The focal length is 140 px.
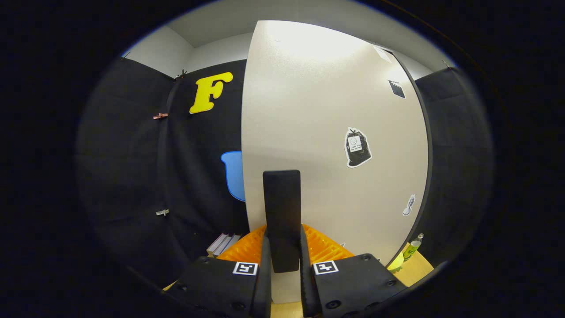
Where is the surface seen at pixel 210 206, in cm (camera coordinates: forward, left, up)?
(66.2, 39.7, -25.5)

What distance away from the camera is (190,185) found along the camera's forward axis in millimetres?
653

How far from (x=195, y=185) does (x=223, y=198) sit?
0.18m

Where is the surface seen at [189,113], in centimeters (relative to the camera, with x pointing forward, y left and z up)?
(65.4, 56.0, 34.3)

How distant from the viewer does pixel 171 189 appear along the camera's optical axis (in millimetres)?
630

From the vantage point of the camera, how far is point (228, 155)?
2.124ft

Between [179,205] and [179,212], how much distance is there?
0.178 feet

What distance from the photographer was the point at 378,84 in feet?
0.46

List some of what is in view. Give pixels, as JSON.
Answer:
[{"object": "black bag", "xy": [357, 147]}, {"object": "black rectangular handle", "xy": [281, 207]}, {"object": "small pale grey sticker", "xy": [409, 205]}, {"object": "small black sticker", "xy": [397, 89]}, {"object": "green bottle", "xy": [413, 248]}]

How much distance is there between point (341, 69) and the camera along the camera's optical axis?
0.451 ft

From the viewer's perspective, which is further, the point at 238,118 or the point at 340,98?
the point at 238,118

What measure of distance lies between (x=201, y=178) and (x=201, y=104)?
485 mm

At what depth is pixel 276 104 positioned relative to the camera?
0.471ft

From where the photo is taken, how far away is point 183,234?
63.9 cm

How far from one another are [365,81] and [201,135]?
75.9cm

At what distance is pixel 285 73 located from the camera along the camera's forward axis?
13.9 cm

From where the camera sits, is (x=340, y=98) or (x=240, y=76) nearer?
(x=340, y=98)
